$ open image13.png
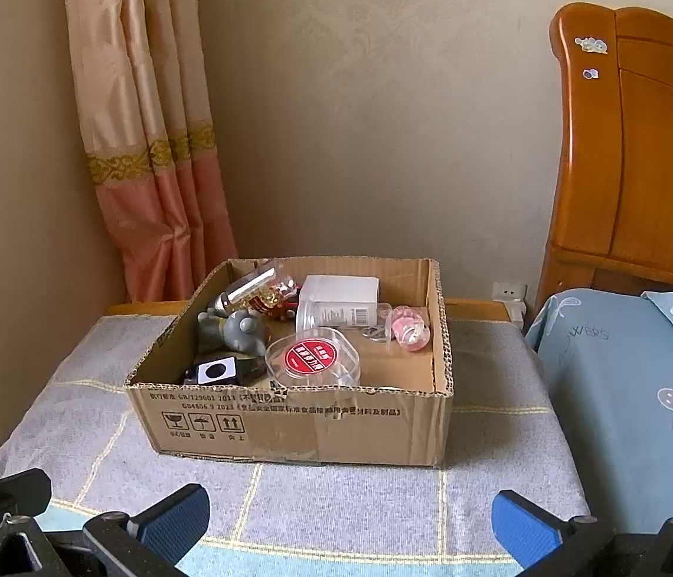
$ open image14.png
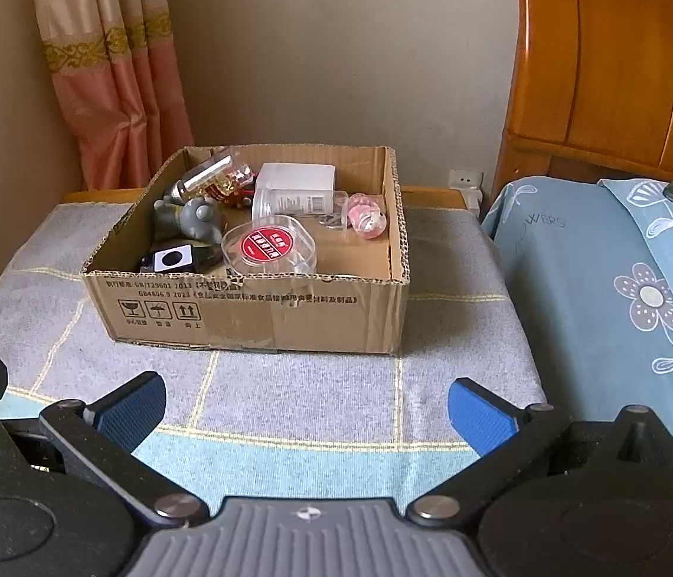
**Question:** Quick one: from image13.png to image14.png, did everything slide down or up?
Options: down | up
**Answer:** up

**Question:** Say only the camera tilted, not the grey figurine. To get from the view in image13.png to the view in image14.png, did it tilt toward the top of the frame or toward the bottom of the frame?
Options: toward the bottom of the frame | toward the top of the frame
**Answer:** toward the bottom of the frame

